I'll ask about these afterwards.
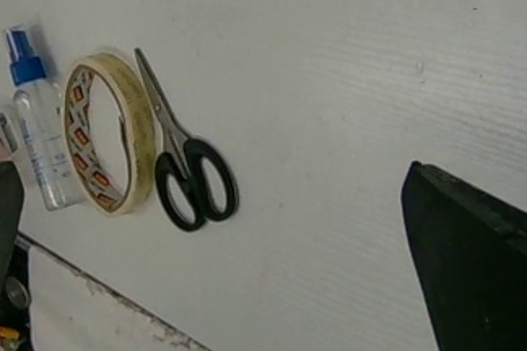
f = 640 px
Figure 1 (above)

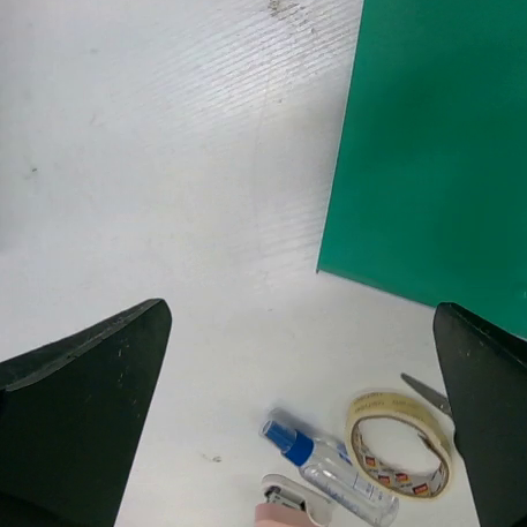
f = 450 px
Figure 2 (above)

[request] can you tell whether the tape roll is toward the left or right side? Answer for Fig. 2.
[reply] right
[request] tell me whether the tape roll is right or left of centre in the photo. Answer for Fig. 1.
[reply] left
